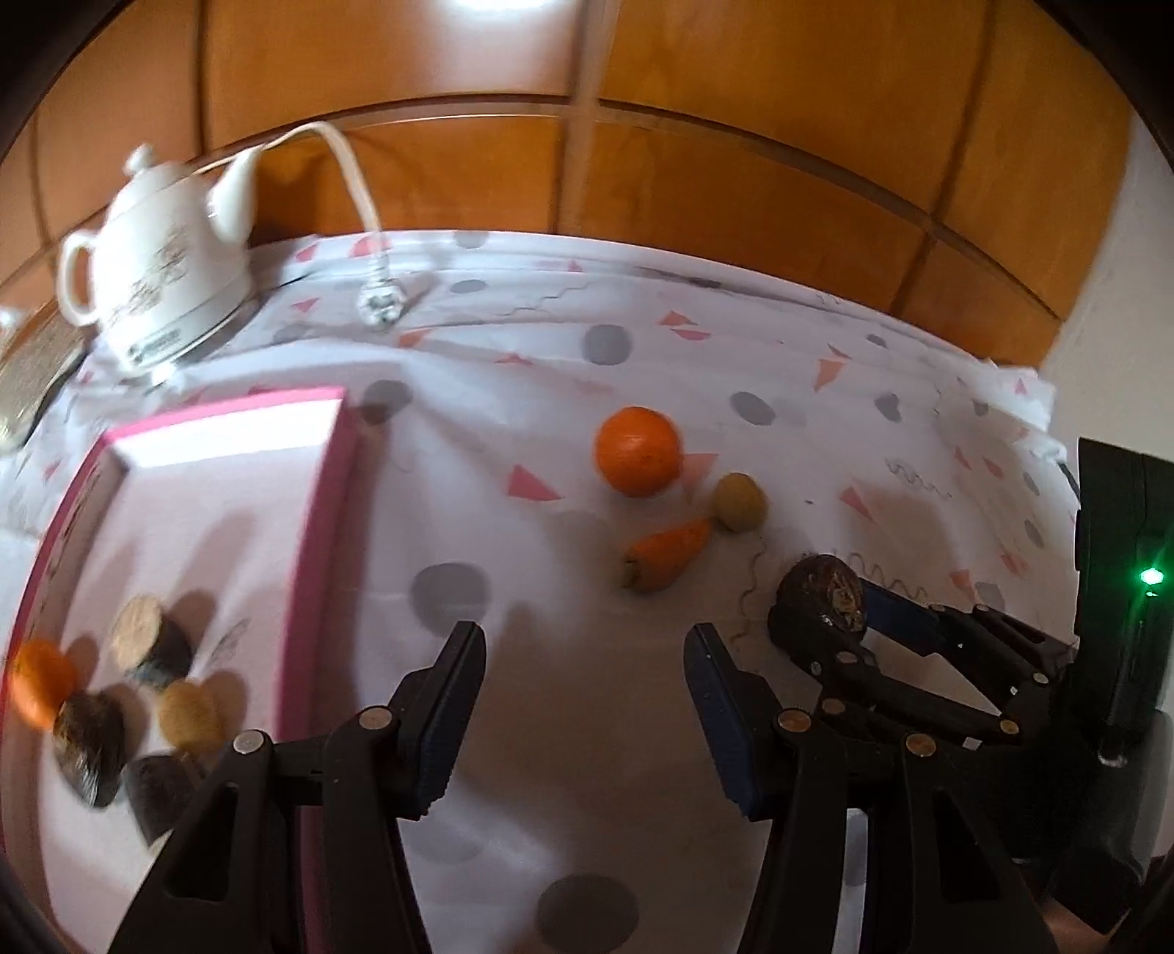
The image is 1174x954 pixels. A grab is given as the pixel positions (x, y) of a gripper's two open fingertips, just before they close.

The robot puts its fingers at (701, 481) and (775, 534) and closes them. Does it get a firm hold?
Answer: Yes

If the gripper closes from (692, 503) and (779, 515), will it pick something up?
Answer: Yes

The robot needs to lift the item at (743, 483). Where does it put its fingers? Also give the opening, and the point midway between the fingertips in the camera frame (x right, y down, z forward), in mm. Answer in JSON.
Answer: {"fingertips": [[716, 456], [751, 569]], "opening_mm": 68, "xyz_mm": [70, -2, 202]}

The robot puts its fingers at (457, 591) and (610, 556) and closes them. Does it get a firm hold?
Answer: No

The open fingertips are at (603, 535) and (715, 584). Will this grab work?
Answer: Yes

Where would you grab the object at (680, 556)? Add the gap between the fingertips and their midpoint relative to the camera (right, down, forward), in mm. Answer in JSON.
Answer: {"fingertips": [[643, 526], [694, 602]], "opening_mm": 39, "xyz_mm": [34, 20, 176]}

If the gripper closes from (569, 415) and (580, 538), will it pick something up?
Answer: No

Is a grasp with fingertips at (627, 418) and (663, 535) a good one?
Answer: Yes

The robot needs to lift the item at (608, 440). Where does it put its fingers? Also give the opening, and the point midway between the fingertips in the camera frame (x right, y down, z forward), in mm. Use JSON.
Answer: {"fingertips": [[550, 462], [708, 473]], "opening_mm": 74, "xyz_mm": [23, -20, 202]}

